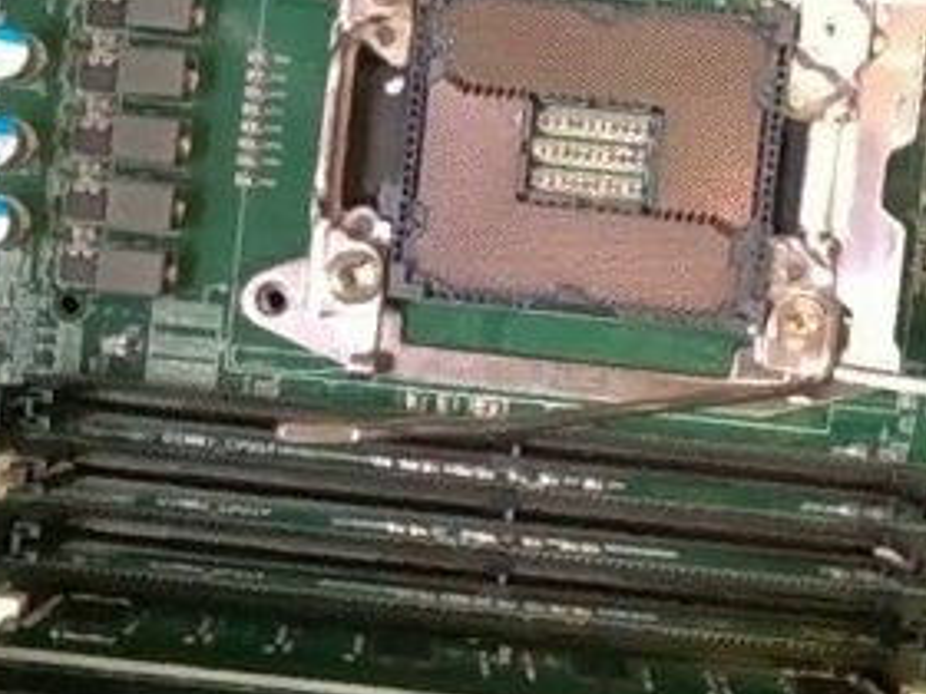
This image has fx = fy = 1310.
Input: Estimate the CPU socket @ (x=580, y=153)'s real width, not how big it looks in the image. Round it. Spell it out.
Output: six centimetres
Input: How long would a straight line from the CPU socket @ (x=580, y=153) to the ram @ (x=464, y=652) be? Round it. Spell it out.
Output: eight centimetres
